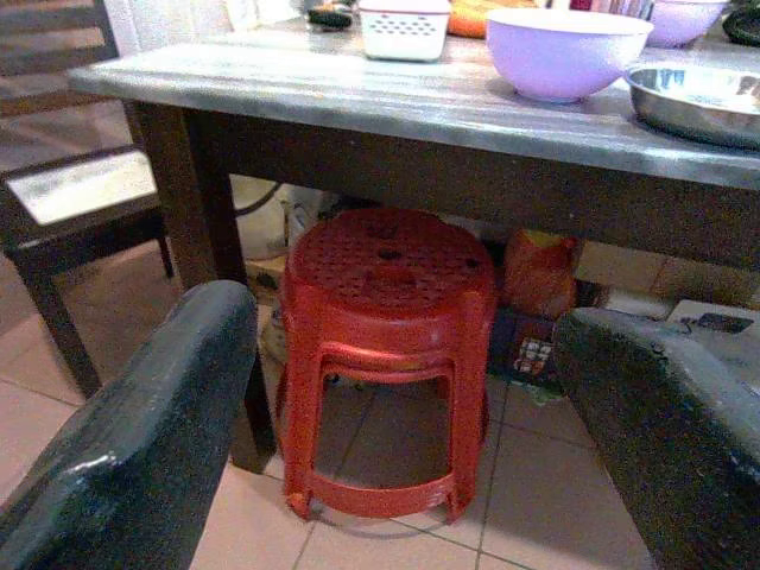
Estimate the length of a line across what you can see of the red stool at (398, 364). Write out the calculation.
Actual size ≈ 26.5 cm
Endpoints: (289, 361), (484, 368)
Size in the image = √((484 − 289)² + (368 − 361)²) = 195 px
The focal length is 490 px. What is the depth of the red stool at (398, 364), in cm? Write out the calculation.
Depth = focal length × actual size ÷ size in the image = 490 × 26.5 ÷ 195 = 66.6 cm
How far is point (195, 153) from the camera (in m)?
0.505
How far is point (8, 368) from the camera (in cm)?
110.0
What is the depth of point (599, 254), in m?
0.885
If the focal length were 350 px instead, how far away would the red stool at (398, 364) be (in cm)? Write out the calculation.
Depth = focal length × actual size ÷ size in the image = 350 × 26.5 ÷ 195 = 47.6 cm
